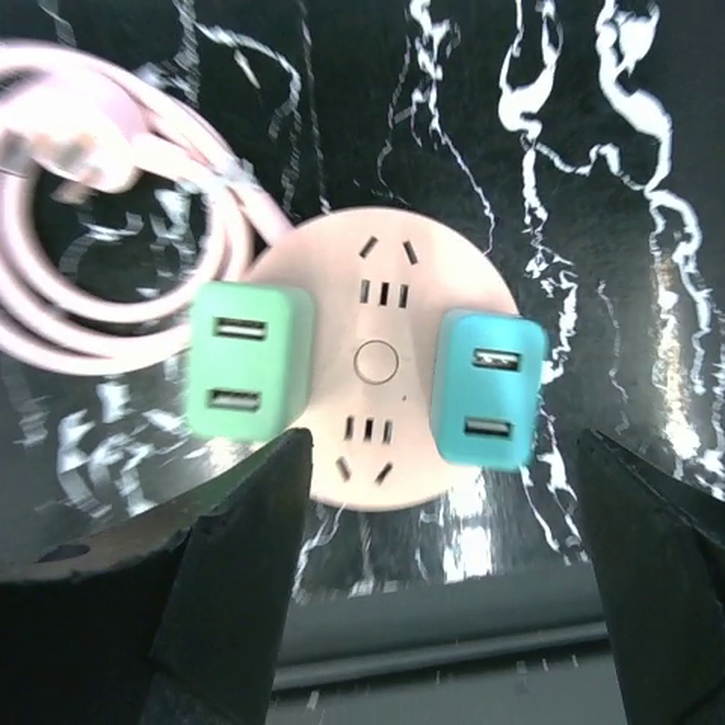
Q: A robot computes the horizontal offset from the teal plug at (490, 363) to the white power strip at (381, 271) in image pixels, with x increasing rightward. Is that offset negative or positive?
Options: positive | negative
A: negative
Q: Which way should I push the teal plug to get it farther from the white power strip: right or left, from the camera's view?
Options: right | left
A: right
